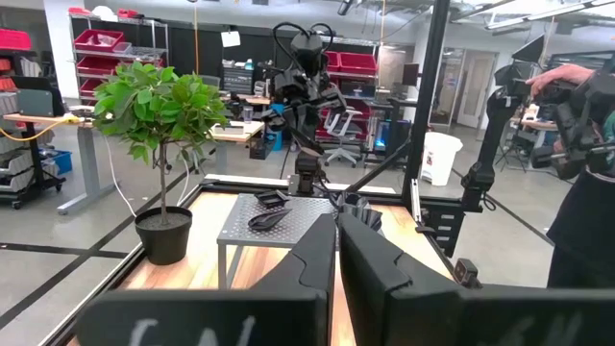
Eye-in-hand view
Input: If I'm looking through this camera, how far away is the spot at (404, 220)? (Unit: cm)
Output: 103 cm
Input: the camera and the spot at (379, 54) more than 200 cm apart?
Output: yes
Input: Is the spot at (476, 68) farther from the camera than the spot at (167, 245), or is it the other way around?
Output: the spot at (476, 68)
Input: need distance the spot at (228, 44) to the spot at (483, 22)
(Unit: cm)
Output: 396 cm
